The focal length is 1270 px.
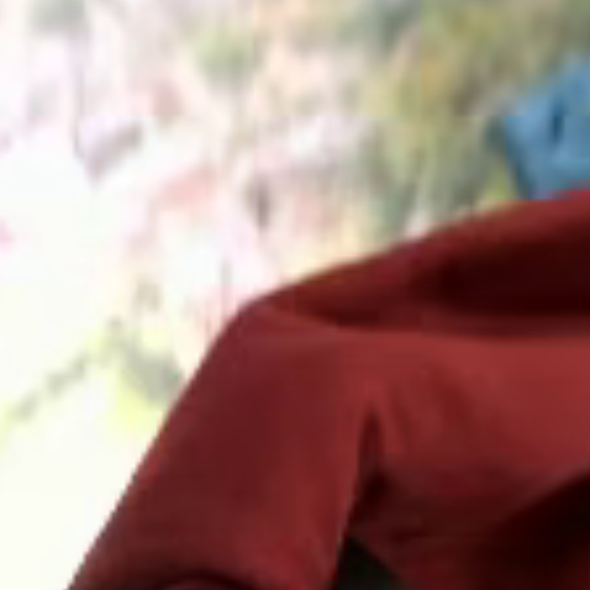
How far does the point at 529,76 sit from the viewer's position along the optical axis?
916 millimetres

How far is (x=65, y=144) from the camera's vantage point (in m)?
0.756

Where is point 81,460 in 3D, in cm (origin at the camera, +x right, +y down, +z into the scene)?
(-10.7, 8.3, 63.0)

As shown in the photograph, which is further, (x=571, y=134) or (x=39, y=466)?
(x=571, y=134)

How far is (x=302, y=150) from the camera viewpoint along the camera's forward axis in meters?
0.810

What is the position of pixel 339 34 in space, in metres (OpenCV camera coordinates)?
(0.031, -0.178, 0.880)

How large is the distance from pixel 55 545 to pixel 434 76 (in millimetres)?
447

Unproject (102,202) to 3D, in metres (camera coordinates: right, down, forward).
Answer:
(-0.111, -0.053, 0.737)

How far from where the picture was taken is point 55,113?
2.520 feet

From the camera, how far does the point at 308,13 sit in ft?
2.893

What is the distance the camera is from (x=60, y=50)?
0.797 meters

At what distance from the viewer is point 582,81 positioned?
92.4cm

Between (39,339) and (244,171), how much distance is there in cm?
18.5

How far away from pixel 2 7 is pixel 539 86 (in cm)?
37.4

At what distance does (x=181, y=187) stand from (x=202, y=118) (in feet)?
0.195

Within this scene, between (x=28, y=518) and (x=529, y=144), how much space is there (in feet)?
1.464

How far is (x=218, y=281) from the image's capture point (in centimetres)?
72.6

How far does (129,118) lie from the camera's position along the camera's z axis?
0.782 meters

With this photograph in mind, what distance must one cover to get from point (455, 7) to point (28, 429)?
0.475m
